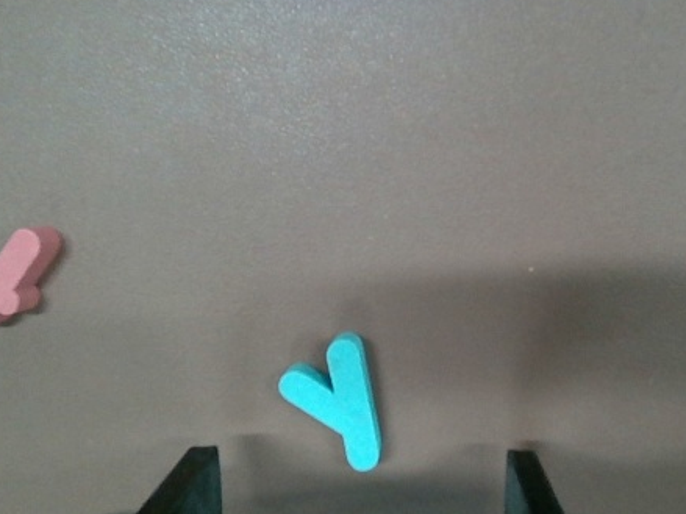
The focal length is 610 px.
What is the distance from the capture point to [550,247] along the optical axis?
0.486 feet

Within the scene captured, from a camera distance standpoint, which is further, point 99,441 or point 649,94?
point 99,441

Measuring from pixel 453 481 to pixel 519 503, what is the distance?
1.32 inches

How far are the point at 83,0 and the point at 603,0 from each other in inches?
5.20

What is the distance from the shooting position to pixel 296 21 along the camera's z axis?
154 millimetres

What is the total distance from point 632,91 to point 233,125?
0.100 m

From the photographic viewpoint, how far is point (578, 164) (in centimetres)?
14.5

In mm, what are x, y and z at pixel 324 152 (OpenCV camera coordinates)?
(-5, -27, 156)

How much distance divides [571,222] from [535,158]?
0.061ft

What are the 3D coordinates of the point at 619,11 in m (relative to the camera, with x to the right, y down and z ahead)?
(0.067, -0.059, 0.139)

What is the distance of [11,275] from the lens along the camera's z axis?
0.547 ft

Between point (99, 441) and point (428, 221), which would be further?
point (99, 441)

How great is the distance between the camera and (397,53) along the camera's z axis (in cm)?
15.0

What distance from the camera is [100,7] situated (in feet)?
0.534

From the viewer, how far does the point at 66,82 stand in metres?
0.167

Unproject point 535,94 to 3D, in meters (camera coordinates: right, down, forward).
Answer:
(0.047, -0.040, 0.145)

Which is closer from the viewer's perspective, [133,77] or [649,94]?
[649,94]

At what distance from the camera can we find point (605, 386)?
5.89 inches

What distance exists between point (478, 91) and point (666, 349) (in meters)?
0.081

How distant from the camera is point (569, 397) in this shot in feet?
0.498

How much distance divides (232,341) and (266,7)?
8.7 centimetres
